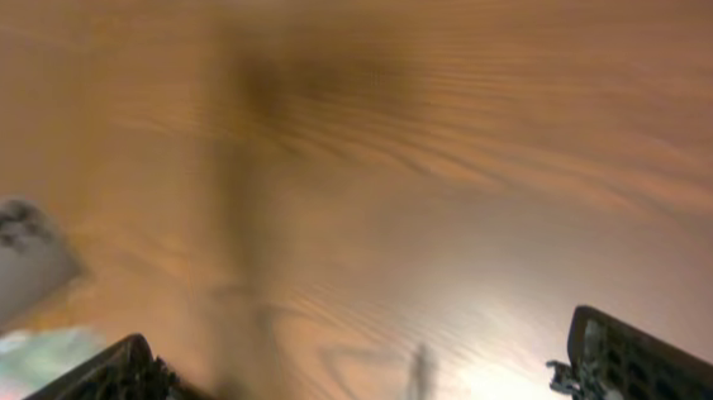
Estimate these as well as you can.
In the actual world, point column 476, row 62 is how far from point column 611, row 355? [m] Answer in a sentence.
I'd say 0.324 m.
Is point column 376, row 260 less than 0.5 m from the camera? Write 1 for yes and 0 for no.
1
Give me the depth of point column 327, row 80. [m] Tell me briefly.
0.463 m, roughly.
What depth does the camera see point column 302, row 295 at? [m] Tell me briefly.
0.480 m.
How far back from the lens is point column 476, row 62? [m] Tell me briefly.
0.361 m or so.
Point column 275, row 125 vs point column 611, row 355: is the first one farther from the camera? Write 1 for yes and 0 for no.
1
Would point column 245, row 152 be more than 0.7 m from the camera in this shot? Write 1 for yes and 0 for no.
0
